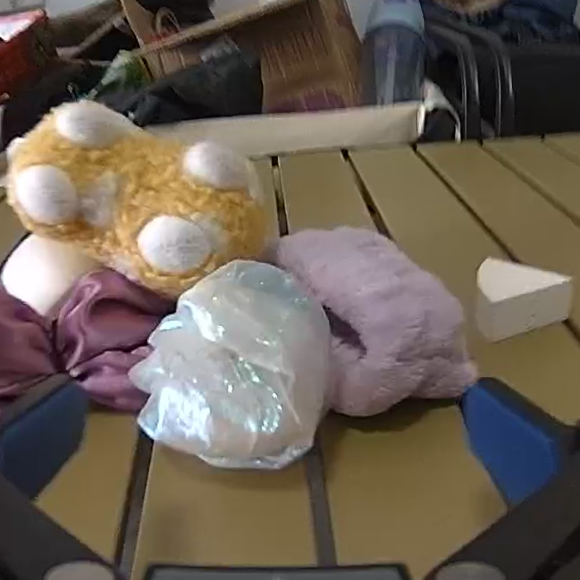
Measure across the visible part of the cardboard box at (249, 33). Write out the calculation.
True span ≈ 24.0 cm
Endpoints: (150, 67), (345, 2)
Span in pixels = sqrt((345 - 150)^2 + (67 - 2)^2) = 206 px
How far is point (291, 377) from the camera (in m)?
0.19
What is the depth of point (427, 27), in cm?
72.7
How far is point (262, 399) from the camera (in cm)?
18.4
